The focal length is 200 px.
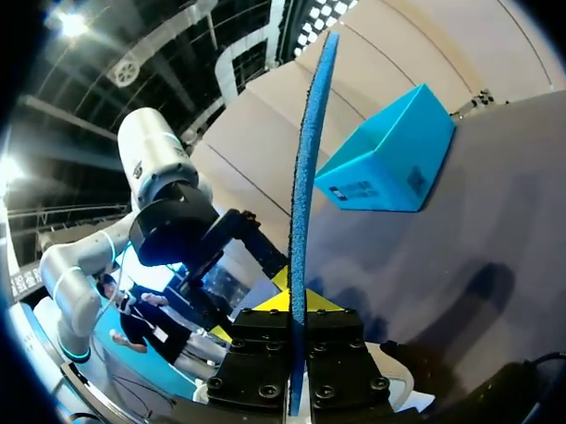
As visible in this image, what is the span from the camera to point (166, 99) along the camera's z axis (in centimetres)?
388.0

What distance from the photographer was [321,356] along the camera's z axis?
58 millimetres

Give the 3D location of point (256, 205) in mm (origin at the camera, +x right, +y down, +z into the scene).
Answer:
(-256, -63, 1880)

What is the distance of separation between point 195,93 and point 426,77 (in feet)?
18.470

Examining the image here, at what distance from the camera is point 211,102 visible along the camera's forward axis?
5.278 meters

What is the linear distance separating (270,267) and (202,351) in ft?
4.722

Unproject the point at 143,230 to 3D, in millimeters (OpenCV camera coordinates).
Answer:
(-113, 14, 128)

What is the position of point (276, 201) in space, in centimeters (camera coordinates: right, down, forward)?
(-5.8, -9.7, 185.9)

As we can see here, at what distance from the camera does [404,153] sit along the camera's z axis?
0.924ft

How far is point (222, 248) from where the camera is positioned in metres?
0.195

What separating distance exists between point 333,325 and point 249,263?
200.4 centimetres

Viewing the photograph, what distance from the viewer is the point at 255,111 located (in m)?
1.662

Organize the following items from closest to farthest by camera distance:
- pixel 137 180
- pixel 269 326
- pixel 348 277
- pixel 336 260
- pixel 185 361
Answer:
pixel 269 326
pixel 137 180
pixel 348 277
pixel 336 260
pixel 185 361

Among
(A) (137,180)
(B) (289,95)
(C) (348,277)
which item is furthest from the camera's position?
(B) (289,95)

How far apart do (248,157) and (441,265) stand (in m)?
1.782

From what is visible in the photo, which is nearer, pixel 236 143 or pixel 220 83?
pixel 236 143

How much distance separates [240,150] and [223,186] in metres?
0.392

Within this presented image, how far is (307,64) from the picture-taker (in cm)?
177.0

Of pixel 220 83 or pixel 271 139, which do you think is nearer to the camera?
pixel 271 139

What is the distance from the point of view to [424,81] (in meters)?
1.367

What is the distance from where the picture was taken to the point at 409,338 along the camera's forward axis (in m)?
0.153

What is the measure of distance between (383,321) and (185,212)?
0.269 meters

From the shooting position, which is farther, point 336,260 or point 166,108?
point 166,108
